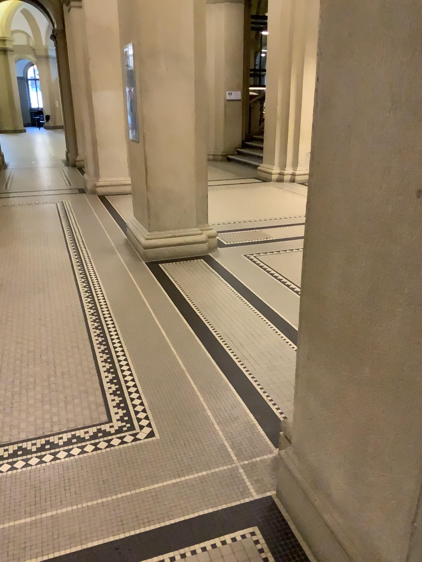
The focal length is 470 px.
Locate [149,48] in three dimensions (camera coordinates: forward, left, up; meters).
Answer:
(4.33, 0.56, 2.11)

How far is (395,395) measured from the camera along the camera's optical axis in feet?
3.93

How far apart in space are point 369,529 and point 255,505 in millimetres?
621

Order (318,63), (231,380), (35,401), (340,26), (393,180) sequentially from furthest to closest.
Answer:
1. (231,380)
2. (35,401)
3. (318,63)
4. (340,26)
5. (393,180)

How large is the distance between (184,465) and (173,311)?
1.67 metres

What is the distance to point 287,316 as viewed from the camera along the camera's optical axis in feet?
11.7

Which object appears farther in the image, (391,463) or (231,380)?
(231,380)

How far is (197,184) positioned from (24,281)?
78.8 inches

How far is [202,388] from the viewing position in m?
2.69

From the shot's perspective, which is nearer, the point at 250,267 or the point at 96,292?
the point at 96,292

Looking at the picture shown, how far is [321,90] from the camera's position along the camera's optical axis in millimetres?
1333

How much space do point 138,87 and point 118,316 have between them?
7.44ft

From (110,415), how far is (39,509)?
625 mm

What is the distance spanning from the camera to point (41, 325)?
3451mm

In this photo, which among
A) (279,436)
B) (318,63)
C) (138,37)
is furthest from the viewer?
(138,37)

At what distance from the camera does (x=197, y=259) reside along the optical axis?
4.80 metres

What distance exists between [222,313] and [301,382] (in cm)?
195

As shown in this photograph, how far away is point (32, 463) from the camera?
2129 mm

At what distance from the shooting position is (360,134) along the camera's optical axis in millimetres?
1212

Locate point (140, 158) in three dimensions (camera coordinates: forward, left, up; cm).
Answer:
(471, 70, 118)

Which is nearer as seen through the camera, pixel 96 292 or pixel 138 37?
pixel 96 292

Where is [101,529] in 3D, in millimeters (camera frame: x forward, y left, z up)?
(1799, 421, -982)

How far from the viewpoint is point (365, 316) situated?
4.22 feet
